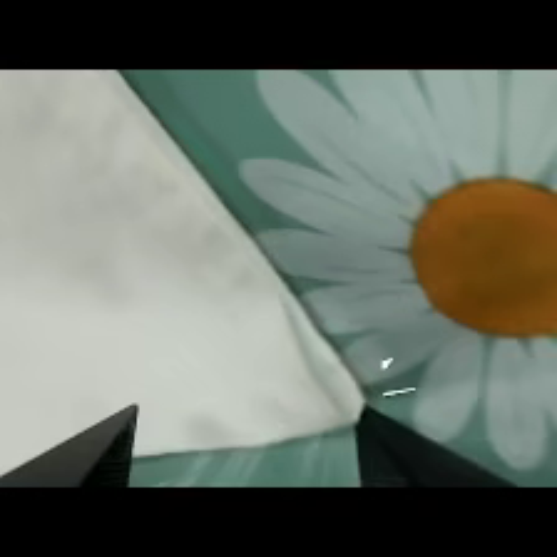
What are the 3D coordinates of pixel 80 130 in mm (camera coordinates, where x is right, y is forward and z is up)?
(-48, 170, 53)

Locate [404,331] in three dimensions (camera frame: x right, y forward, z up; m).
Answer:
(0.047, 0.165, -0.007)

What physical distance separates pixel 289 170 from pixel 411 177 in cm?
3.1

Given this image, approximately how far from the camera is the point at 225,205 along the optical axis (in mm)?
165

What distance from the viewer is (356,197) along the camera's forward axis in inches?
5.74

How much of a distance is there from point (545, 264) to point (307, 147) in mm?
64

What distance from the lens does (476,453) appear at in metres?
0.183

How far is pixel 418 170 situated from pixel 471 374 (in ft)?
0.210

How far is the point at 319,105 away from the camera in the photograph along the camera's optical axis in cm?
13.6

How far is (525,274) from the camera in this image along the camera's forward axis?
139 millimetres

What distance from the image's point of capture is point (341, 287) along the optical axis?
0.541 feet

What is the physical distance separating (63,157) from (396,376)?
125 millimetres

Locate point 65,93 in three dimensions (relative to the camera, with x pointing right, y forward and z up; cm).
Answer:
(-5.1, 16.4, 6.2)

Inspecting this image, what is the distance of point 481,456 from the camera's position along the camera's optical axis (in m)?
0.183

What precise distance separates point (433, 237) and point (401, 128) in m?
0.029

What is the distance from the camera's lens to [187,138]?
0.156 meters

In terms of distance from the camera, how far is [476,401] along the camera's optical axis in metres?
0.170
